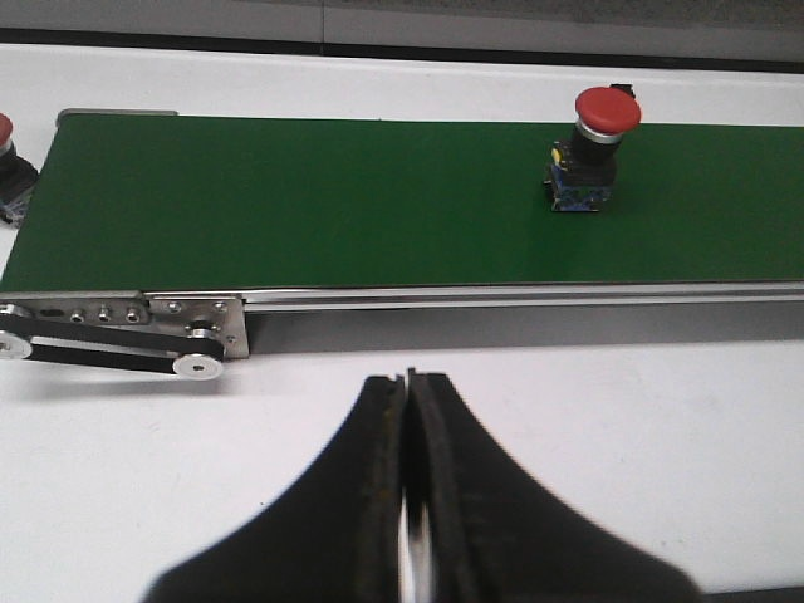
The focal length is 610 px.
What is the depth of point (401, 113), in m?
0.559
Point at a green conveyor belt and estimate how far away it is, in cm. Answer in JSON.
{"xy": [148, 201], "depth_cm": 37.7}
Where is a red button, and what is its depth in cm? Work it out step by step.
Location: (607, 109)
Edge pixels: (577, 110), (640, 110)
Size in pixels = 640 − 577 = 63 px
True size ≈ 3.6 cm
Depth = focal length × true size ÷ size in pixels = 610 × 3.6 ÷ 63 = 34.9 cm
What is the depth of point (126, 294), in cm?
33.4
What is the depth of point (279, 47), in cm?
59.7
